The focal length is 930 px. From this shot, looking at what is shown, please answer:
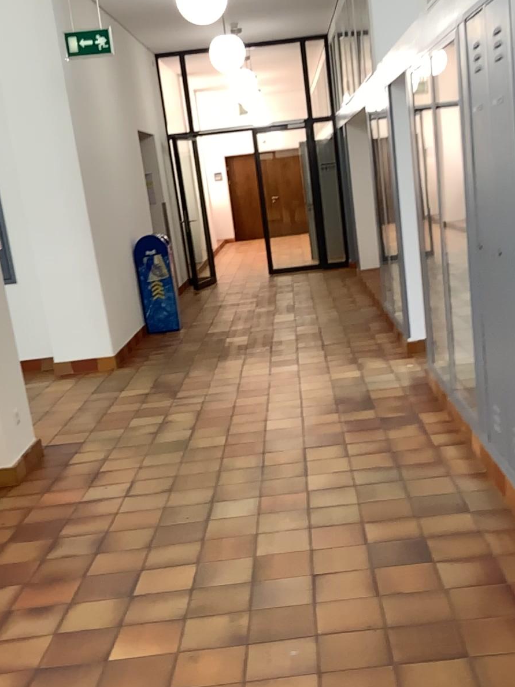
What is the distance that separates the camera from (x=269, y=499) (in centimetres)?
460

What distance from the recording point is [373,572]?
143 inches

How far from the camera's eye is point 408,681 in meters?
2.82

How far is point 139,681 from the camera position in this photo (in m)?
3.04

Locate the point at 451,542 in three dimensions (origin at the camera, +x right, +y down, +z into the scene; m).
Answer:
(0.82, 0.84, 3.83)

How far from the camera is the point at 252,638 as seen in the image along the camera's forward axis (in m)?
3.24

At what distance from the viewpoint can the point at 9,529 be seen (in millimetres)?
4654

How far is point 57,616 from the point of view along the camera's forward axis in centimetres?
363

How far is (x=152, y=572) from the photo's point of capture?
3.92 metres

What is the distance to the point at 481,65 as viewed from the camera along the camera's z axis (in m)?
3.96

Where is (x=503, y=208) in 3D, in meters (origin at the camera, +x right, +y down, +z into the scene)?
(1.01, -0.55, 3.78)
